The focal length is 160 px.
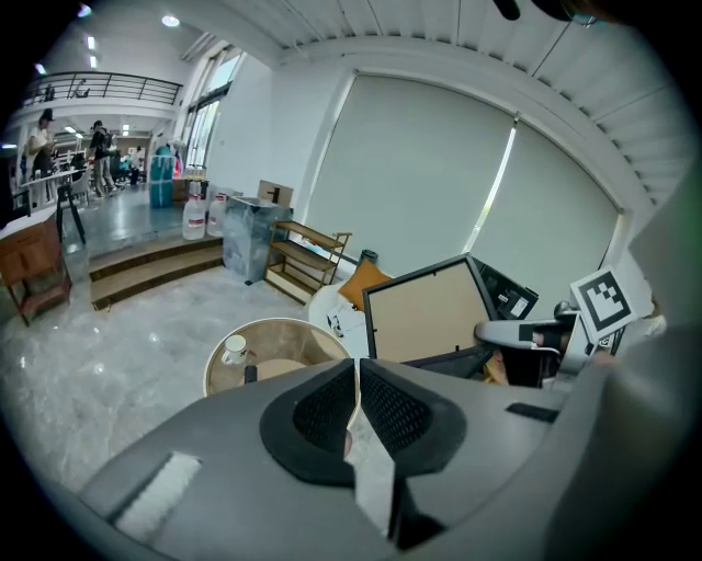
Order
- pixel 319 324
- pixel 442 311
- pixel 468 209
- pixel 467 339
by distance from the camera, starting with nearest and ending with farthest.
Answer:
1. pixel 467 339
2. pixel 442 311
3. pixel 319 324
4. pixel 468 209

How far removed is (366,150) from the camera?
1.42 m

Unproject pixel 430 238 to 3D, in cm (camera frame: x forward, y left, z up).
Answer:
(148.9, -73.6, 39.2)

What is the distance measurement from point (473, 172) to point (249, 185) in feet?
8.42

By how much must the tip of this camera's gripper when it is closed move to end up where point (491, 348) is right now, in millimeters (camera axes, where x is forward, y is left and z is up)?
(57, -169, -37)

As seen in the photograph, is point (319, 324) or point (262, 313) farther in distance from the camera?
point (262, 313)

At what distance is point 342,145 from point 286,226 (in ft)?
3.48

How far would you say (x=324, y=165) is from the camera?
1618 mm

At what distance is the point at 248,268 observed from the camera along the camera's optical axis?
145.7 centimetres

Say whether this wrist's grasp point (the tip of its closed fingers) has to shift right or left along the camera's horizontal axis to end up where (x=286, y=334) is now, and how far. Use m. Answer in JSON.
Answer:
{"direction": "left", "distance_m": 0.362}

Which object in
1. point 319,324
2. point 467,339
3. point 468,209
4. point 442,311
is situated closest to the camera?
point 467,339

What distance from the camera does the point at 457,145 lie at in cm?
112.4

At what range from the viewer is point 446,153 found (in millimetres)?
1189

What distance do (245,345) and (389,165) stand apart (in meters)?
1.77

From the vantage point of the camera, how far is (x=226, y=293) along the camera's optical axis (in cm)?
131.9

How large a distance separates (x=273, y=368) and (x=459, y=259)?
0.96 metres

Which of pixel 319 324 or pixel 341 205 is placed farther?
pixel 341 205

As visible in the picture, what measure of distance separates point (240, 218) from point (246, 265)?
454 millimetres

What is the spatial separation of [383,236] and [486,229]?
997mm

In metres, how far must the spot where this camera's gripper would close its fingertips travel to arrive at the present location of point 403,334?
0.17

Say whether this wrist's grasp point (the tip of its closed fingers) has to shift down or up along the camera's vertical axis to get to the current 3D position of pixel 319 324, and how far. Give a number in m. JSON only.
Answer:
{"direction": "down", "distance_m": 0.278}

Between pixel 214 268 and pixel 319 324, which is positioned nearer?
pixel 319 324

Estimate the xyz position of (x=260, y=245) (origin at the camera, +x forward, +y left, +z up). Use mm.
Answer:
(1457, 900, 318)

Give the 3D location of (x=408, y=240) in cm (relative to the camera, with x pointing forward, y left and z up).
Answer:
(157.2, -53.9, 38.1)

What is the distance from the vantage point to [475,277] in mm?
224

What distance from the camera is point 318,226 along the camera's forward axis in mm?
1869

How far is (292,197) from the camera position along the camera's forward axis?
5.397 feet
